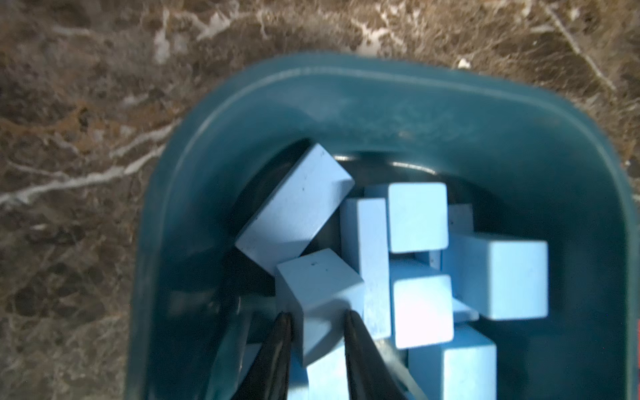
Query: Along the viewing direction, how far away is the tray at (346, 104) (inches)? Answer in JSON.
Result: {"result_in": 3.2}
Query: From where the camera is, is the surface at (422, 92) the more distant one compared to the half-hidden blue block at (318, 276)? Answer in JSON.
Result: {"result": false}
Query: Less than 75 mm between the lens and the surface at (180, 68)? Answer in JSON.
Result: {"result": false}
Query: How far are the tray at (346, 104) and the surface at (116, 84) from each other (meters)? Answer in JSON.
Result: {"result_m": 0.120}
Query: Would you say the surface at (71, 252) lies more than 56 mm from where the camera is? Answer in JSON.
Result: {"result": true}
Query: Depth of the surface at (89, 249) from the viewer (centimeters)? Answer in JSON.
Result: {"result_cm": 11.2}
